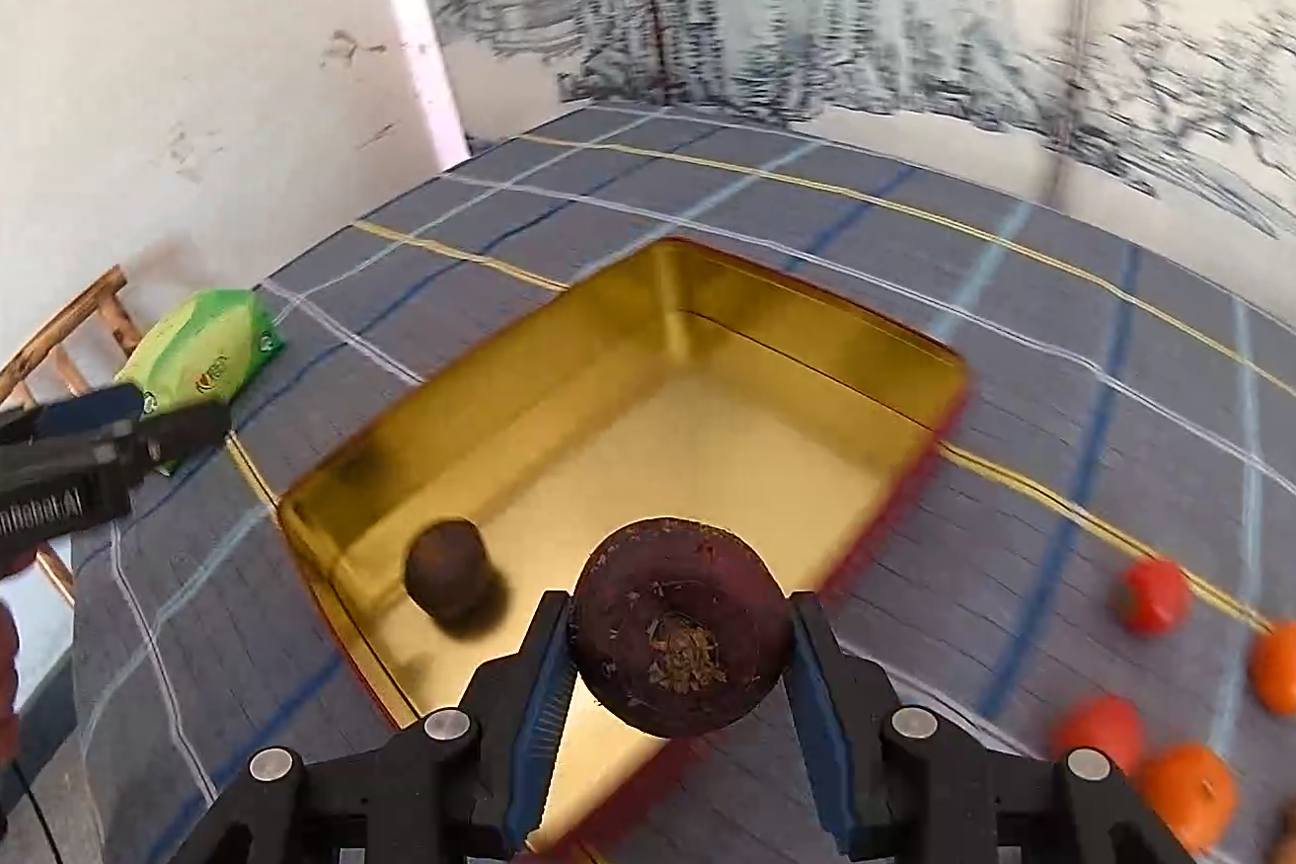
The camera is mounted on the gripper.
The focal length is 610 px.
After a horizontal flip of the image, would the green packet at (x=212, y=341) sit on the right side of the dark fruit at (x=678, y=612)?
Yes.
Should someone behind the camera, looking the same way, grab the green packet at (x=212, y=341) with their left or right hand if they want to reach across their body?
Right.
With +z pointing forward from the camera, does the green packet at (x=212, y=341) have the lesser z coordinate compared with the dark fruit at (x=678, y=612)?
No.
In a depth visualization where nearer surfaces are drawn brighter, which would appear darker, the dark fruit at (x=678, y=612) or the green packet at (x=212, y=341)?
The green packet.
